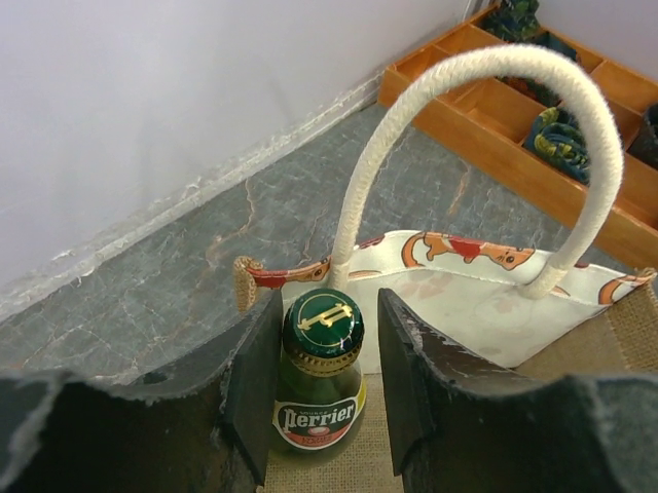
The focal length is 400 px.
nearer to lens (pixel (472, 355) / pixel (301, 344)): Pixel (472, 355)
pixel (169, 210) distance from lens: 0.359m
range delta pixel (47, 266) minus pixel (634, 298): 0.099m
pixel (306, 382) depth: 0.155m
